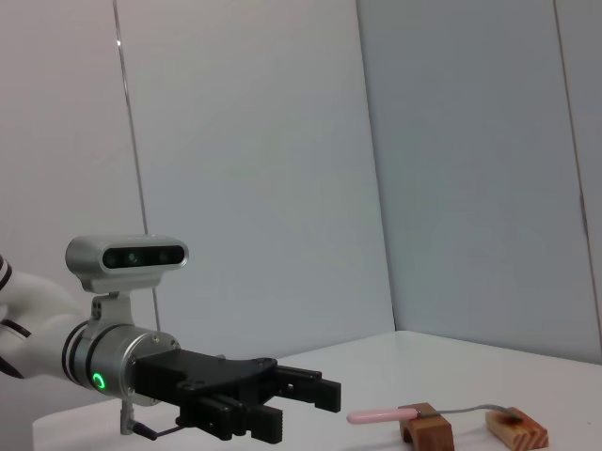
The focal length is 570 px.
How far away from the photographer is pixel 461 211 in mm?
854

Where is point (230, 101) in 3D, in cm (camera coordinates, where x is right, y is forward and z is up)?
(-12.1, 90.2, 19.9)

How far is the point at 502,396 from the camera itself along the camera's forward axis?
60.7 cm

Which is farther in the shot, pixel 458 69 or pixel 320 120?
pixel 320 120

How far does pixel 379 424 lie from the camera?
565 millimetres

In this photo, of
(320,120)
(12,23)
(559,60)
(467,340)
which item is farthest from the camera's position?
(320,120)

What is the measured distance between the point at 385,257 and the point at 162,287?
1.288 ft

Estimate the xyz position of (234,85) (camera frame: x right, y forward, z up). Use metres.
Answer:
(-0.115, 0.907, 0.226)

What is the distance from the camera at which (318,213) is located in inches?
37.79

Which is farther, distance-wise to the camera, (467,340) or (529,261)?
(467,340)

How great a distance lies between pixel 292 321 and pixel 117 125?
1.326 ft

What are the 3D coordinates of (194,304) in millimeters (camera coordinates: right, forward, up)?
(-171, 860, -118)

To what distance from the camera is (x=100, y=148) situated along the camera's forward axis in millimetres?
815

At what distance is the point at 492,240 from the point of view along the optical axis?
0.810 meters

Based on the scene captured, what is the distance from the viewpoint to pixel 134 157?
2.737 feet

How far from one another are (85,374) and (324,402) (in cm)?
17.7

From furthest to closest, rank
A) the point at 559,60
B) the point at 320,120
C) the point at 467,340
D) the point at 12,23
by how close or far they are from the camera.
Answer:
the point at 320,120 > the point at 467,340 > the point at 12,23 > the point at 559,60

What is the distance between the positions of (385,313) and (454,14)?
0.498 metres

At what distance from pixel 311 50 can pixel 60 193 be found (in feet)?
1.530

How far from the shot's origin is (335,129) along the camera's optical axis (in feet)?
3.221

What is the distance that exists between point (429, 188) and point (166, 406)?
1.655 feet

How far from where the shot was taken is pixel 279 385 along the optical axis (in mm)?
403
